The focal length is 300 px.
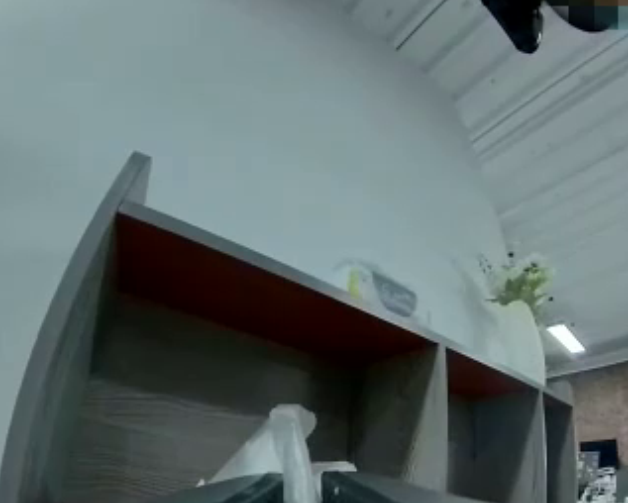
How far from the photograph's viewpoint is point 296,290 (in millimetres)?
221

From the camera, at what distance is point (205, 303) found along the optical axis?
0.25m

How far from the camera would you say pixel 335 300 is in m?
0.23

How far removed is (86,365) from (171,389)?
81 mm

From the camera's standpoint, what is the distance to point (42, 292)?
20.9 centimetres

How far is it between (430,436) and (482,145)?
6.210 ft

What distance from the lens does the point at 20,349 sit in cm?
17.6

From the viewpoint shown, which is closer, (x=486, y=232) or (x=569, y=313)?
(x=486, y=232)

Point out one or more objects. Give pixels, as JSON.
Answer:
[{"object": "pack", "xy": [290, 440]}]

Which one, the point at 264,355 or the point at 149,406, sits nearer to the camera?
the point at 149,406

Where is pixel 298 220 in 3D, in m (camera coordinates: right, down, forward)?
(-0.022, -0.044, 0.428)

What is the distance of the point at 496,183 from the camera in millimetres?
1867

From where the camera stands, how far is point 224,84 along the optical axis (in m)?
0.50

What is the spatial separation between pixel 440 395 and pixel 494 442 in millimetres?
314

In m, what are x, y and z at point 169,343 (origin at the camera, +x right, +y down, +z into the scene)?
(-0.138, 0.083, 0.255)

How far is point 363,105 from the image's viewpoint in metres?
0.77

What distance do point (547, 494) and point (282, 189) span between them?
0.83 m

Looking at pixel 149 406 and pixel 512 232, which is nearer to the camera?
pixel 149 406
